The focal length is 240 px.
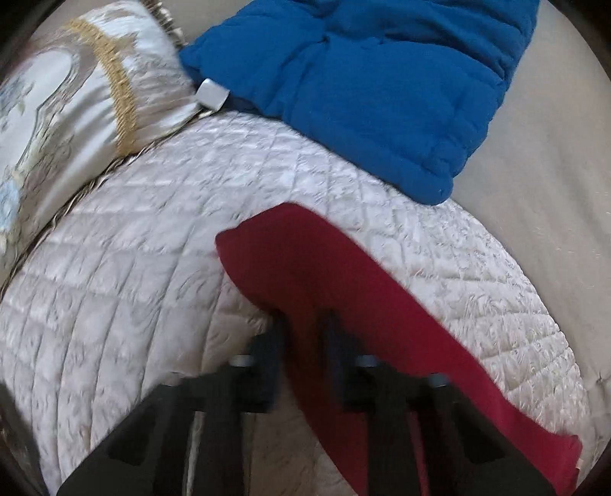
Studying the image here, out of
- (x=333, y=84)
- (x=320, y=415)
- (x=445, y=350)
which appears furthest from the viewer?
(x=333, y=84)

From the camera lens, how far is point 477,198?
0.26m

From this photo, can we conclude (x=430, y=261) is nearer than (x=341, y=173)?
Yes

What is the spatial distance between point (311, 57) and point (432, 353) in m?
0.33

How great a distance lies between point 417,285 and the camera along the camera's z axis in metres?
0.15

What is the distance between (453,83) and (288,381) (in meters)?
0.27

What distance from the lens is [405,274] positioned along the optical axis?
156 millimetres

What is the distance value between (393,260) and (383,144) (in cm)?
11.7

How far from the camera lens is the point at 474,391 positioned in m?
0.10

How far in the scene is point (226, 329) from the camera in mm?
112

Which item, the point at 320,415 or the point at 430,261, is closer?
the point at 320,415

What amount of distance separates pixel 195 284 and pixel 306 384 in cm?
8.0

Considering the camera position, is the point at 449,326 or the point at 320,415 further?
the point at 449,326

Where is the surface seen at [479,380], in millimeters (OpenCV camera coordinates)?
(113, 82, 106)

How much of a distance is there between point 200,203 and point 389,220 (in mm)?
152

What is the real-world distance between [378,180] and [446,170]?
0.07 metres

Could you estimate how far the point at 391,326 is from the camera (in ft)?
0.42

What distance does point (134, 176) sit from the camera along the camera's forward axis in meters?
0.16

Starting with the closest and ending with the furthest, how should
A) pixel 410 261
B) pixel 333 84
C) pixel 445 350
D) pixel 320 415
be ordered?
pixel 320 415
pixel 445 350
pixel 410 261
pixel 333 84

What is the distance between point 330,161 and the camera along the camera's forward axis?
225 mm

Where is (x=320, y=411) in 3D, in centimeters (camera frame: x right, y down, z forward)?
(0.7, 7.4, 9.4)

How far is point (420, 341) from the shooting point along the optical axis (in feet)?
0.41

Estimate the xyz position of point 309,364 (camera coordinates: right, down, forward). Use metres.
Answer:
(0.002, 0.053, 0.106)
